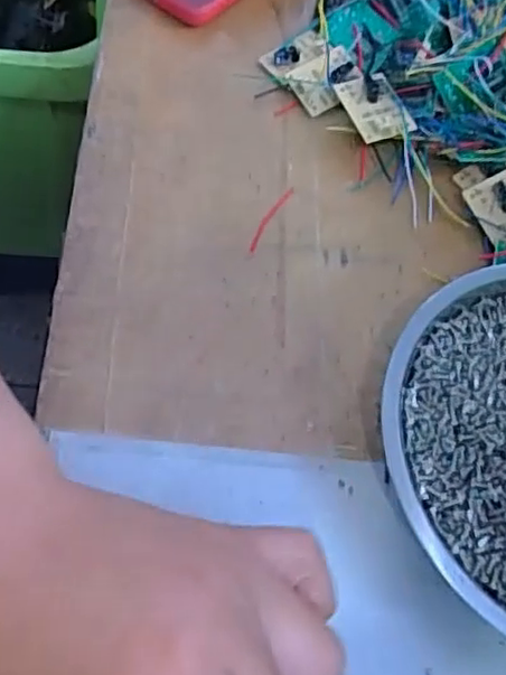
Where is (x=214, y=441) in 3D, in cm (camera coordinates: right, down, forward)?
(-1.7, 4.2, 30.2)

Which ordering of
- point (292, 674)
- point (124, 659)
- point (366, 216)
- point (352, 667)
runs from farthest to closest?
point (366, 216)
point (352, 667)
point (292, 674)
point (124, 659)

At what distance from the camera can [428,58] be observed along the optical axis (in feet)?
1.178

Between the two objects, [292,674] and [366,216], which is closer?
[292,674]

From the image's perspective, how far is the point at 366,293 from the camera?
33.8cm

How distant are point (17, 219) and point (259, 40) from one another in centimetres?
29.7

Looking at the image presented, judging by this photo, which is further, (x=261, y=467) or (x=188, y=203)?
(x=188, y=203)

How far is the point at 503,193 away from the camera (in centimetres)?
35.4

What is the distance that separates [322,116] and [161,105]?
0.089m

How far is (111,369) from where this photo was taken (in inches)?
12.18

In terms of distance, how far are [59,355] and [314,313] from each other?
117 mm

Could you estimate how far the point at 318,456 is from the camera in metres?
0.307

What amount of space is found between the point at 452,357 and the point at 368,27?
20.9 cm

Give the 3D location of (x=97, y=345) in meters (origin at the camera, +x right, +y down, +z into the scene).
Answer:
(-0.070, 0.003, 0.313)

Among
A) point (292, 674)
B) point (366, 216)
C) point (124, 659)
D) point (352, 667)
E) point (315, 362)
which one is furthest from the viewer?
point (366, 216)

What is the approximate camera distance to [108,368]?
31.0cm

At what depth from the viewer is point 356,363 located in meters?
0.322

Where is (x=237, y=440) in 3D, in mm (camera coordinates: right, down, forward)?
(-7, 42, 304)

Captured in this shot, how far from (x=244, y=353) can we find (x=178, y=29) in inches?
7.99

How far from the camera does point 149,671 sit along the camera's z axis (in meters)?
0.176

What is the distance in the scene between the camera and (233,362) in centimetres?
31.6

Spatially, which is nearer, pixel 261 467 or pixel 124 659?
pixel 124 659

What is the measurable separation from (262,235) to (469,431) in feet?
0.428
